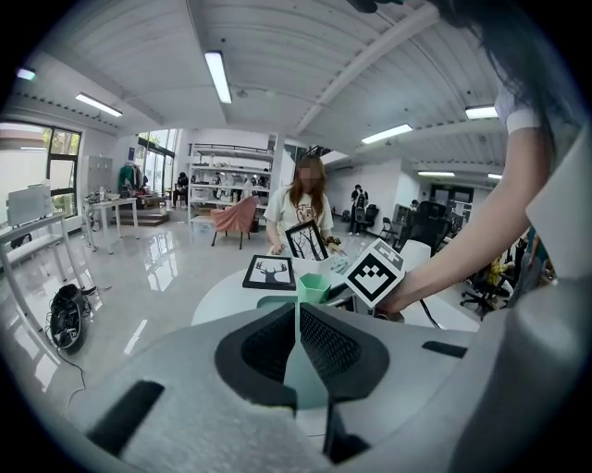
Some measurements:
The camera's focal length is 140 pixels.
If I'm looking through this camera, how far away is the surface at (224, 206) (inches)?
roughly 128.9 in
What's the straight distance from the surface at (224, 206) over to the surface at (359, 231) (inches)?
roughly 168.5 in
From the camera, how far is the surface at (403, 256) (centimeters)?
roughly 69.1 cm
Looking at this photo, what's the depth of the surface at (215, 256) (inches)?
roughly 73.9 in
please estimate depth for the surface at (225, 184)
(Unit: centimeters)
roughly 295.3 cm
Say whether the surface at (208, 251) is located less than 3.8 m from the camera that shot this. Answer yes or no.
yes
